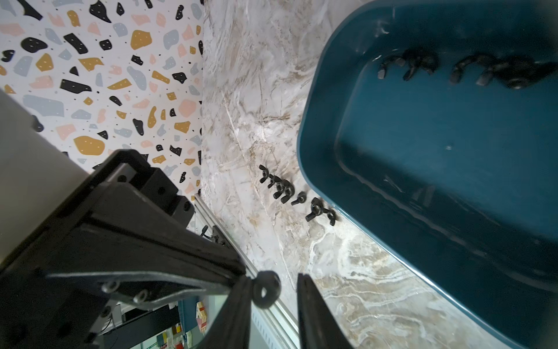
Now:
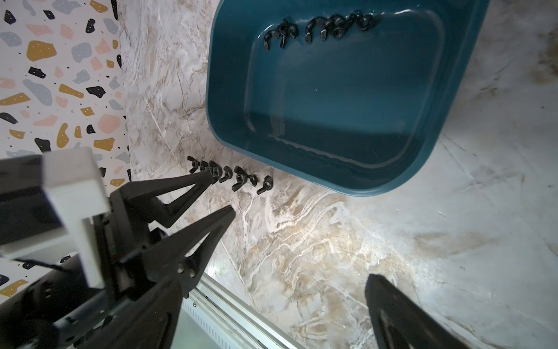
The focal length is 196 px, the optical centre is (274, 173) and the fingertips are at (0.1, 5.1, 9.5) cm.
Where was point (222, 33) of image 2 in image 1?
[336, 53]
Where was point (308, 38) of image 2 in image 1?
[455, 78]
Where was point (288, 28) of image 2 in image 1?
[423, 58]
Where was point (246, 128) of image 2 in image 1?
[338, 168]
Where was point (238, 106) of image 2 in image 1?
[329, 137]
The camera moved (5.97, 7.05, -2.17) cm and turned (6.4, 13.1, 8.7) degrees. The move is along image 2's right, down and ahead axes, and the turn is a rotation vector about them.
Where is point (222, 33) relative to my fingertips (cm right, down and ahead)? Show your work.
Same point in image 1: (336, 53)
Lens distortion: small
With the camera's turn undone = (336, 53) rotated by (-6.4, -13.1, -8.7) degrees = (272, 81)
Shift in x = 272 - 222 = 50 px
Pixels from centre = 272 - 274 = -2 px
Depth = (focal length * move right - pixels from centre * move ahead) / shift = (196 * 5.97 - (-2) * (-2.17)) / 50 = (1170.12 - 4.34) / 50 = 1165.78 / 50 = 23.3 cm
Right of the camera: about -6.2 cm
Down from the camera: about -15.5 cm
Offset = (right, down, depth) - fingertips = (-6.2, -15.5, 23.3) - (0.1, 5.1, 9.5) = (-6.3, -20.6, 13.8) cm
Would the fingertips close on that exact spot? no
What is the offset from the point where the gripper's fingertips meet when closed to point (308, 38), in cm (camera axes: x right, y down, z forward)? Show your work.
Same point in image 1: (455, 78)
Lens distortion: small
With the camera's turn undone = (455, 78) rotated by (-6.4, -13.1, -8.7) degrees = (369, 97)
Shift in x = 369 - 308 = 61 px
Pixels from centre = 369 - 274 = 95 px
Depth = (focal length * move right - pixels from centre * move ahead) / shift = (196 * 5.97 - 95 * (-2.17)) / 61 = (1170.12 - (-206.15)) / 61 = 1376.27 / 61 = 22.6 cm
Right of the camera: about 3.9 cm
Down from the camera: about -14.5 cm
Offset = (right, down, depth) - fingertips = (3.9, -14.5, 22.6) - (0.1, 5.1, 9.5) = (3.8, -19.6, 13.1) cm
Would the fingertips close on that exact spot? no
